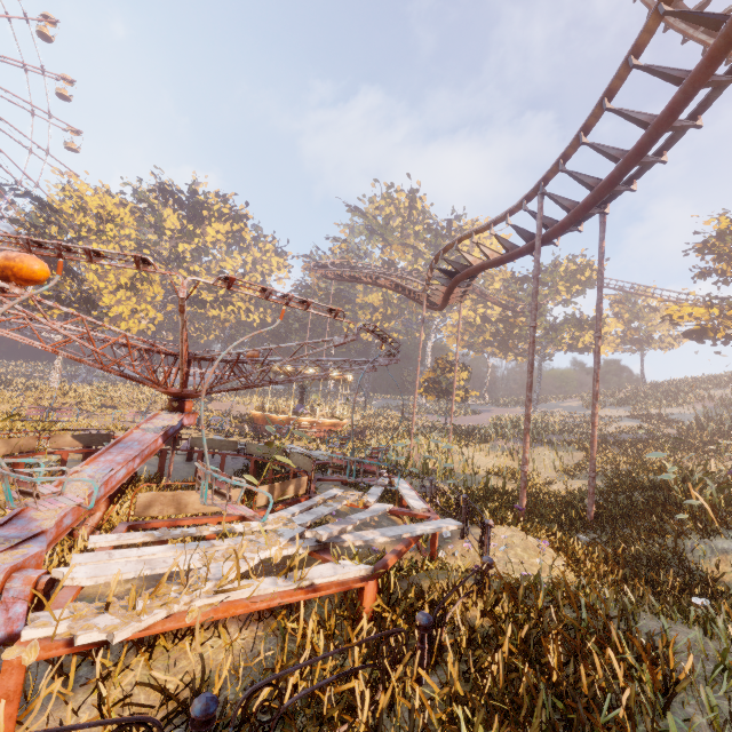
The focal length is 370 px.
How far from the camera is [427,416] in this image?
45.9 m

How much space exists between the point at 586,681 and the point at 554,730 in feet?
1.78

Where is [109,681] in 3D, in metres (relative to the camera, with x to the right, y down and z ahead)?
(-2.26, 2.77, 3.22)

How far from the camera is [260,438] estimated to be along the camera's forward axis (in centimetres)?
2311

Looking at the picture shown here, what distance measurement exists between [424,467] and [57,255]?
1419 cm

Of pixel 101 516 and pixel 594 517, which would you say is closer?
pixel 101 516

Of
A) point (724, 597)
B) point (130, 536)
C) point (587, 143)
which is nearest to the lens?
point (130, 536)

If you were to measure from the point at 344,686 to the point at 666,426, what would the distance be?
117 feet

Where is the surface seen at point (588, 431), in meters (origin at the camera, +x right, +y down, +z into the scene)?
(17.26, 5.10, 28.39)

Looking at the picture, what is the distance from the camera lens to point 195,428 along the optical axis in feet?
78.6

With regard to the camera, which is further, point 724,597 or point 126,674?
point 724,597

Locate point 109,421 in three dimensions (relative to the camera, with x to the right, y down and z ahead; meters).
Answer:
(-15.91, 3.44, 22.67)

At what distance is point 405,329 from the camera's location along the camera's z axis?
72.6 m

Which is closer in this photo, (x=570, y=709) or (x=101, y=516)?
(x=570, y=709)

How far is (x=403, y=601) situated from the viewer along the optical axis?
14.3 feet

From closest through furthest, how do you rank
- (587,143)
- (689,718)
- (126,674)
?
1. (689,718)
2. (126,674)
3. (587,143)

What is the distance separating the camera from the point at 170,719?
8.95 feet

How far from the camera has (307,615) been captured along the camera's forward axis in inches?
171

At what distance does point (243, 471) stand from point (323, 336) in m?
60.6

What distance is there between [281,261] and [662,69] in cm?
7519

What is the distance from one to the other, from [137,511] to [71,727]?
3.56 meters

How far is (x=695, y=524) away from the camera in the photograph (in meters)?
8.20

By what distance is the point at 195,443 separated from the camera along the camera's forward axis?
11609 millimetres
